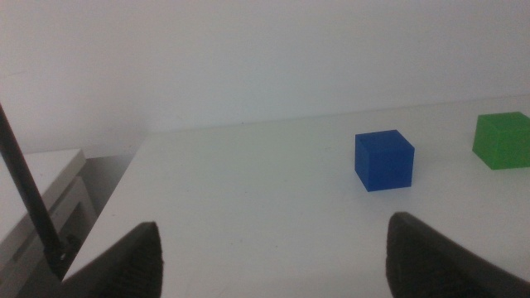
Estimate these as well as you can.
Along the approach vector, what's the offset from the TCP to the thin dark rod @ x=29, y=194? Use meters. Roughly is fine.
About 0.28 meters.
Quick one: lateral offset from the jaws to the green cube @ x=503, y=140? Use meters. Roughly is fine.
Right by 0.27 meters.
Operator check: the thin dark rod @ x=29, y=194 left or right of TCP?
Left.
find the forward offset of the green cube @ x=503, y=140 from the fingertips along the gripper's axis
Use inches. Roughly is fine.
About 12 inches.
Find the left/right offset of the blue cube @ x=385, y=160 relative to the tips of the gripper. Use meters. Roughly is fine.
Right by 0.13 meters.
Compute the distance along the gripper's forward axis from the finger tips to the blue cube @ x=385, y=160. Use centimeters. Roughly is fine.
About 29 centimeters.
